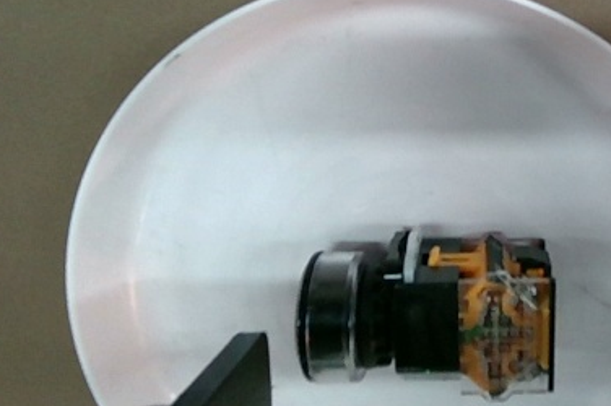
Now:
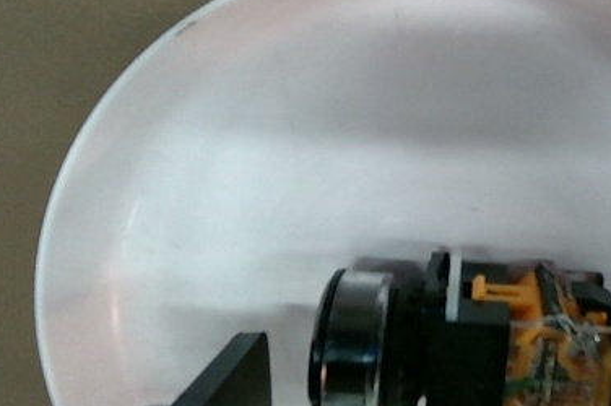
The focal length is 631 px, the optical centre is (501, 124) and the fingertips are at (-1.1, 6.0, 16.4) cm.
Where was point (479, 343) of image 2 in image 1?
[434, 300]
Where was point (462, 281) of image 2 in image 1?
[420, 253]
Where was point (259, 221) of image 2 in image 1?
[249, 218]
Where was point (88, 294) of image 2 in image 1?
[110, 294]
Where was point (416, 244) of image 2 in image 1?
[384, 226]
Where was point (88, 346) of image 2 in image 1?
[114, 339]
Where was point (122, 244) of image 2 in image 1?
[136, 248]
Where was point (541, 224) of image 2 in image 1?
[489, 201]
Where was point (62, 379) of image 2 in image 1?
[95, 367]
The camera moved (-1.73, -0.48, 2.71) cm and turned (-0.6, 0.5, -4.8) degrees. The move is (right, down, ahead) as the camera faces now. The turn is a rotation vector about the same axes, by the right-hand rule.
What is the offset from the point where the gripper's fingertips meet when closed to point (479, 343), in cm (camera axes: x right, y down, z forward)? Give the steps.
In image 1: (434, 300)
Lens distortion: small
Without the rotation = (434, 300) rotated by (0.6, -0.5, 4.8) degrees = (414, 287)
Parallax in x = 414 - 479 = -65 px
Pixels from centre = 414 - 501 = -87 px
Depth = (focal length * move right - pixels from centre * move ahead) / parallax = (631 * (-1.73) - (-87) * 2.71) / (-65) = (-1091.63 - (-235.77)) / (-65) = -855.86 / (-65) = 13.2 cm
Right of the camera = (x - centre x) * depth / focal length = (479 - 501) * 13.2 / 631 = -0.5 cm
Down from the camera = (y - centre y) * depth / focal length = (343 - 124) * 13.2 / 631 = 4.6 cm
Offset = (right, down, depth) - fingertips = (-0.5, 4.6, 13.2) - (-1.1, 6.0, 16.4) = (0.6, -1.4, -3.2) cm
Would the fingertips close on that exact spot? maybe
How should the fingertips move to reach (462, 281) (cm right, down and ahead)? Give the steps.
In image 1: (420, 253)
Lens distortion: small
Without the rotation = (420, 253) rotated by (0.6, -0.5, 4.8) degrees = (404, 239)
Parallax in x = 404 - 462 = -58 px
Pixels from centre = 404 - 501 = -97 px
Depth = (focal length * move right - pixels from centre * move ahead) / parallax = (631 * (-1.73) - (-97) * 2.71) / (-58) = (-1091.63 - (-262.87)) / (-58) = -828.76 / (-58) = 14.3 cm
Right of the camera = (x - centre x) * depth / focal length = (462 - 501) * 14.3 / 631 = -0.9 cm
Down from the camera = (y - centre y) * depth / focal length = (281 - 124) * 14.3 / 631 = 3.6 cm
Offset = (right, down, depth) - fingertips = (-0.9, 3.6, 14.3) - (-1.1, 6.0, 16.4) = (0.2, -2.4, -2.1) cm
Would the fingertips close on that exact spot? no
